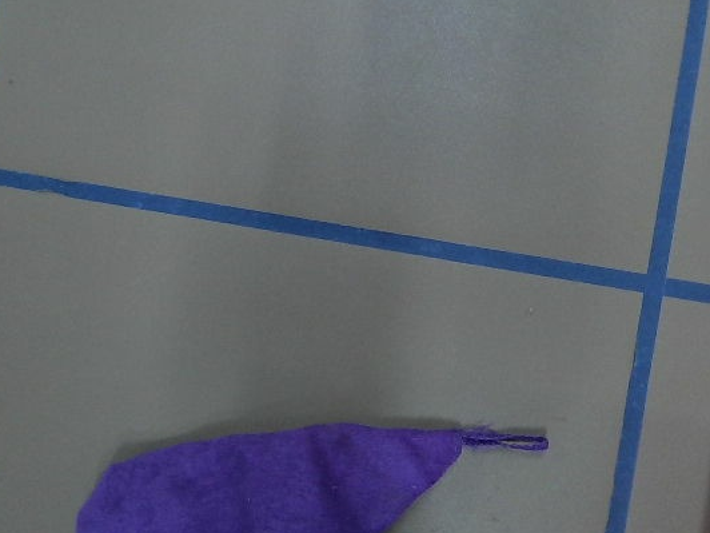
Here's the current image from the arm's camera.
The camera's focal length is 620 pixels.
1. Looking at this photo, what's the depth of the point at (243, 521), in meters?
0.308m
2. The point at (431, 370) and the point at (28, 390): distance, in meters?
0.229m
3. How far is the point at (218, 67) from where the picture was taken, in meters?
0.349m
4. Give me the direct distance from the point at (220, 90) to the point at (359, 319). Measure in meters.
0.152m
